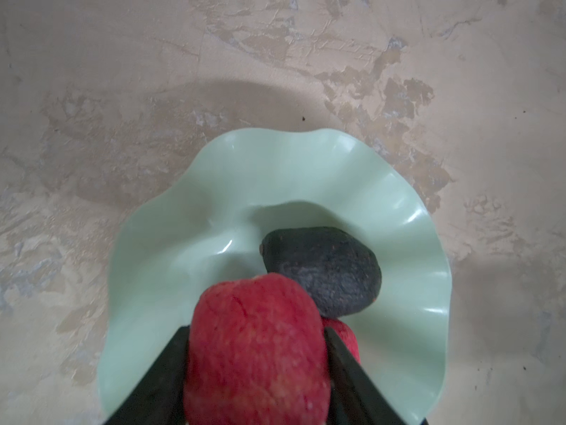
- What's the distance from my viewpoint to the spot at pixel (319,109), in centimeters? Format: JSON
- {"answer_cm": 22.6}
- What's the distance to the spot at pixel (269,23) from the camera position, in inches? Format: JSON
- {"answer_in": 8.3}
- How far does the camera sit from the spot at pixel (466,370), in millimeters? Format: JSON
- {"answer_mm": 280}
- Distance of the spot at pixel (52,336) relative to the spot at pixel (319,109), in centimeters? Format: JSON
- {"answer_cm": 27.3}
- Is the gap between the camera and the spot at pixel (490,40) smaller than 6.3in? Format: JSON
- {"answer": false}
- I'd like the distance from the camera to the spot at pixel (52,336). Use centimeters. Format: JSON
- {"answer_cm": 15.5}
